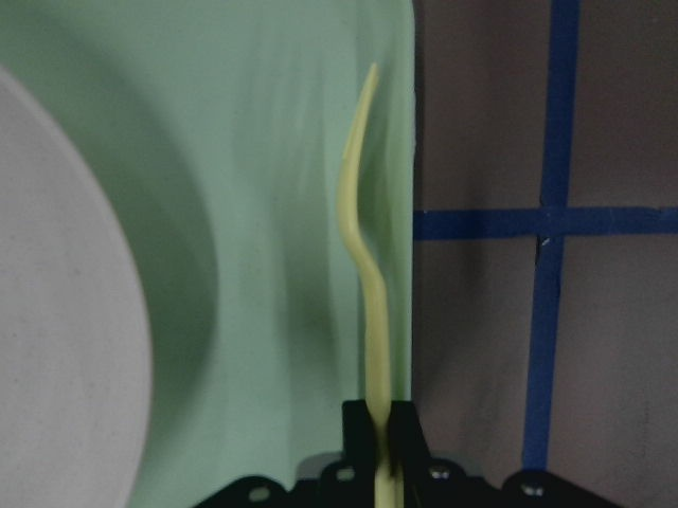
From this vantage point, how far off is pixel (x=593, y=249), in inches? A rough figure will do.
Estimated at 7 inches.
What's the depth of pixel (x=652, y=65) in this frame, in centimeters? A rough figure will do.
It's 17 centimeters away.
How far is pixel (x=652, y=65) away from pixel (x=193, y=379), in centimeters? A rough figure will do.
Approximately 19 centimeters.
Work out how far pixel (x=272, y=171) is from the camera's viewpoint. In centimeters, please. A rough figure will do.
Pixel (x=272, y=171) sits about 16 centimeters away.
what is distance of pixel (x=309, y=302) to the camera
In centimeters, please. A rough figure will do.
Somewhere near 17 centimeters.
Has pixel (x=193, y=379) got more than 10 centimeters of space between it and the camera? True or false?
True.
